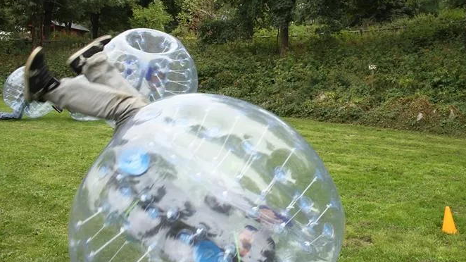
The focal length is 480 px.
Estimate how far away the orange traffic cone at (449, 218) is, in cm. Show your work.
Edges: (445, 206), (454, 234)
Real size ≈ 33.6 cm
Size in the image = sqrt((454 - 445)^2 + (234 - 206)^2) = 29 px
Distance from the camera = focal length * real size / size in the image = 480 * 33.6 / 29 = 556.1 cm
